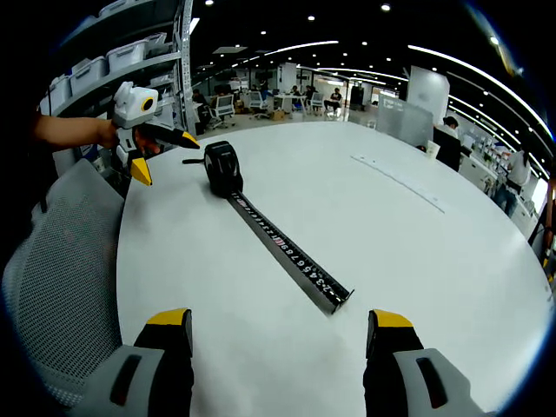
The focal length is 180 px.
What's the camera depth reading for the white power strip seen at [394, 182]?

approximately 38.1 cm

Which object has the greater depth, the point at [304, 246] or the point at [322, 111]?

the point at [322, 111]

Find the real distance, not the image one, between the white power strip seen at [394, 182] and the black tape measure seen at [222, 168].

approximately 38.7 cm

